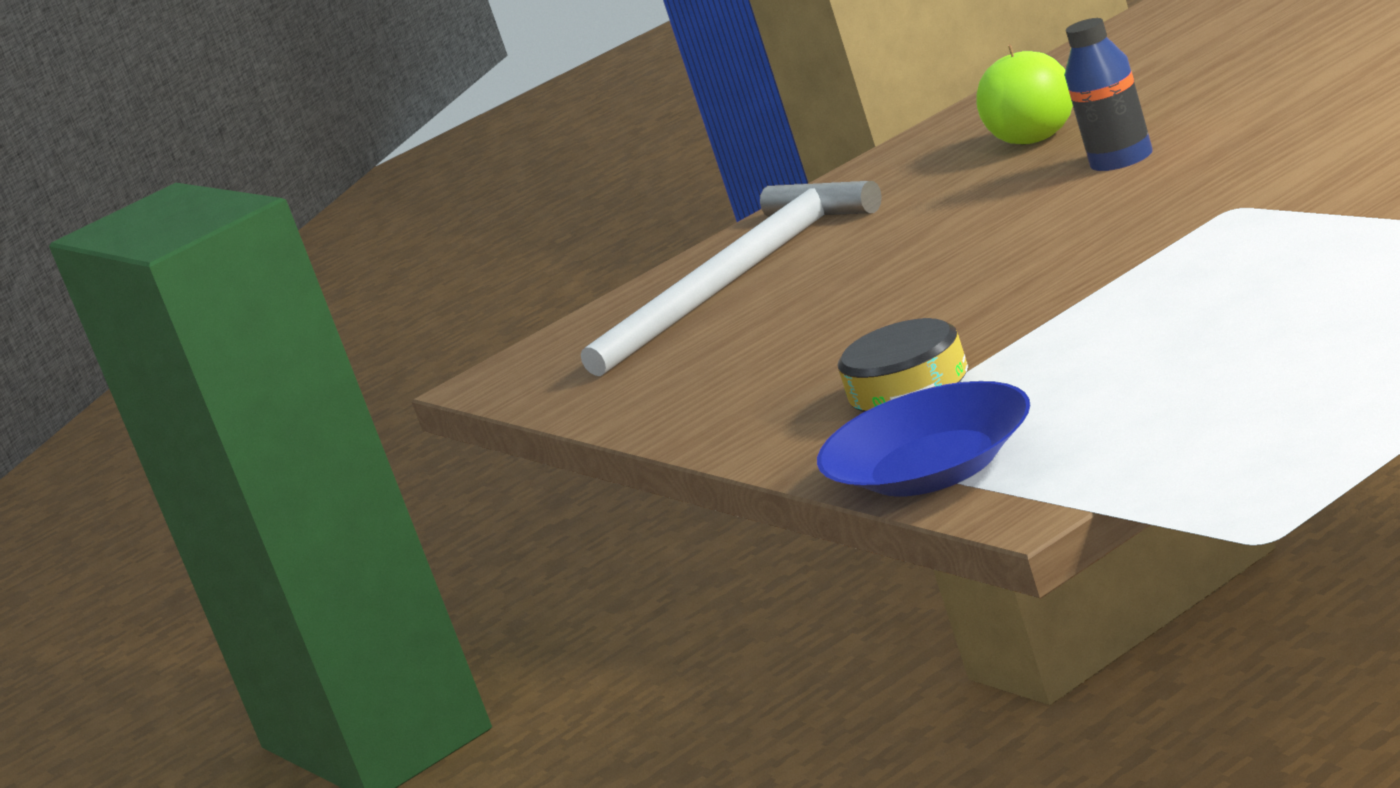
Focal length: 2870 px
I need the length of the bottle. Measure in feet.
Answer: 0.4
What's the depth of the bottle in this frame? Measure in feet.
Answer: 7.3
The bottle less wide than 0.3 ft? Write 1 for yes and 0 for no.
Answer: 1
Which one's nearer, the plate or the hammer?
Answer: plate
